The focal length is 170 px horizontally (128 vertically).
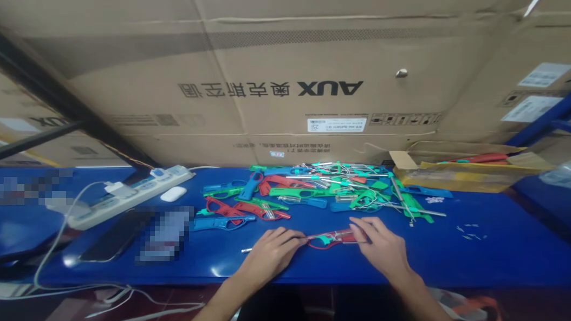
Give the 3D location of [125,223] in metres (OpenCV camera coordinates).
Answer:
(-0.346, 0.186, 0.424)

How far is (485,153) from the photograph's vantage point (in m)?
0.43

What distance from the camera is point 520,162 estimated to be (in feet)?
1.30

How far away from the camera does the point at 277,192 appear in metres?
0.48

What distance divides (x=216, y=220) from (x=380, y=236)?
1.223 feet

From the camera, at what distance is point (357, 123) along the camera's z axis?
1.382 ft

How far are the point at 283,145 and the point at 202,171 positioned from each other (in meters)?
0.31

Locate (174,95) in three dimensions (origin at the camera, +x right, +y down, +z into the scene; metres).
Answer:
(-0.241, -0.188, 0.437)

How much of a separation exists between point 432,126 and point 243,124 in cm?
49.3

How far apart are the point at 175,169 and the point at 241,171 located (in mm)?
196

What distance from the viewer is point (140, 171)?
0.65m

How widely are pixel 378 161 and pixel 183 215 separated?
58.7cm

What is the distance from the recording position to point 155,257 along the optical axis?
14.25 inches

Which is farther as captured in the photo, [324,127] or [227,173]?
[227,173]

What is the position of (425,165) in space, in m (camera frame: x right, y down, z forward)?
(0.347, 0.014, 0.386)

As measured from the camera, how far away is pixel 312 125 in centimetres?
44.3

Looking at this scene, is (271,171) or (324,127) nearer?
(324,127)

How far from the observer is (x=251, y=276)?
28.7cm

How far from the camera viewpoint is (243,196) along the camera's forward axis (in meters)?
0.49

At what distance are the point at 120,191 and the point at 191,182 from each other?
16.8 cm
